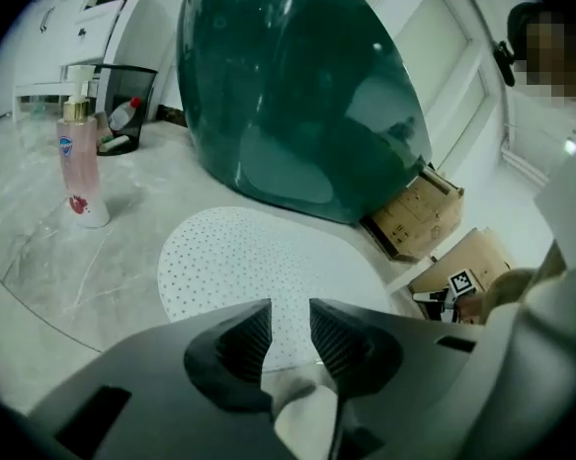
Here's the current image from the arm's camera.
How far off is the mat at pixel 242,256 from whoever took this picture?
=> Approx. 12.1 inches.
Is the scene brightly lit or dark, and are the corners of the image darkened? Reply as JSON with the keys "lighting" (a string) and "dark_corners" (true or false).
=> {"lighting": "bright", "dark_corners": true}
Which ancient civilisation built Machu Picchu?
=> Machu Picchu was built by the Inca.
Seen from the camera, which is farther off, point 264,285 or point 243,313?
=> Point 264,285.
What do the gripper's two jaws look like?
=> Black with ridged inner faces
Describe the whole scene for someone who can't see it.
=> A gripper with two dark jaws points toward a pale floor, where a white oval mat with small holes lies in front of a large, shiny dark green tub. A pink pump bottle and a black mesh bin with some items in it are on the left. Cardboard boxes sit on the right, near white walls.
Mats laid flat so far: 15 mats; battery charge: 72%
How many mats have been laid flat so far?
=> 15 mats
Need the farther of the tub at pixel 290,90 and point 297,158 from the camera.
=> Point 297,158.
